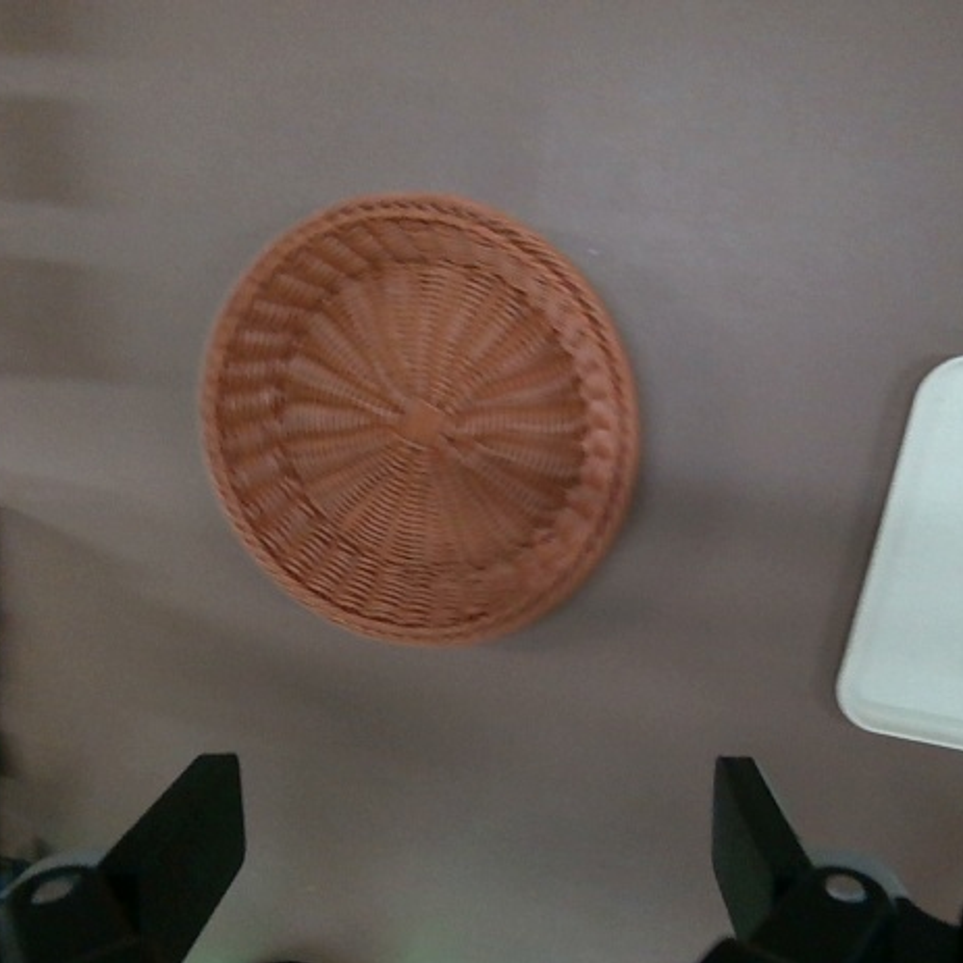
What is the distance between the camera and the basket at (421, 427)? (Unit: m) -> About 0.564 m
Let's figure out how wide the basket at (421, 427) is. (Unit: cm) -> About 28.9 cm
